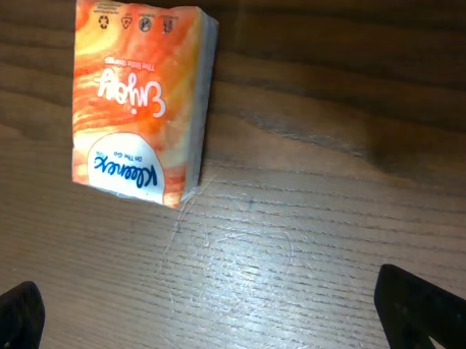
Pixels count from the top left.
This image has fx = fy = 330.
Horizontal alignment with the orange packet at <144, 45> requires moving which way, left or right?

For the orange packet at <144, 45>, it's left.

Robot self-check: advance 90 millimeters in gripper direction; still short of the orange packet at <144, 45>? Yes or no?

No.

